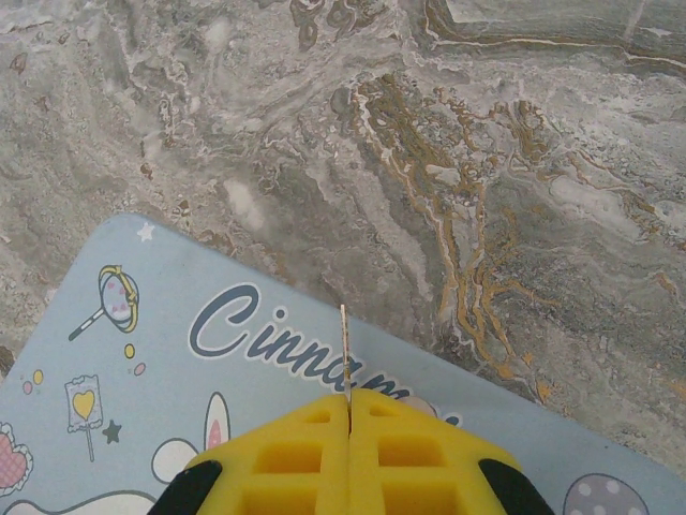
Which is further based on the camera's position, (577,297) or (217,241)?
(217,241)

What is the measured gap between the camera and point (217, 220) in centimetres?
20.9

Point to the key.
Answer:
(345, 342)

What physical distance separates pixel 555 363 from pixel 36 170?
291mm

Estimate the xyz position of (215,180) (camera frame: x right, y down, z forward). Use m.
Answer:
(-0.067, -0.039, 0.215)

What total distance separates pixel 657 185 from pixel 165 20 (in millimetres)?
277

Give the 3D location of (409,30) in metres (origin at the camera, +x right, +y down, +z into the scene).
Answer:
(0.033, -0.116, 0.214)

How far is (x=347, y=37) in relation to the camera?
0.22m

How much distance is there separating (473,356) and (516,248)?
49 millimetres

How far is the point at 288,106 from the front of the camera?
218mm

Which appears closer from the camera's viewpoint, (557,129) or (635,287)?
(635,287)

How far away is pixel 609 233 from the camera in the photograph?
0.17 metres

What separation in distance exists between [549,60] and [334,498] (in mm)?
209

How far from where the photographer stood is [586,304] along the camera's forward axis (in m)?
0.16

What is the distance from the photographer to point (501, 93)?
19.4 centimetres

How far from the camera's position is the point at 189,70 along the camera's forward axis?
0.24 metres

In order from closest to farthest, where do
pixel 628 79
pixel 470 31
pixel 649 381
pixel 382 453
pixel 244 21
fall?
1. pixel 382 453
2. pixel 649 381
3. pixel 628 79
4. pixel 470 31
5. pixel 244 21

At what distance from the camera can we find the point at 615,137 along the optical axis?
0.584 feet
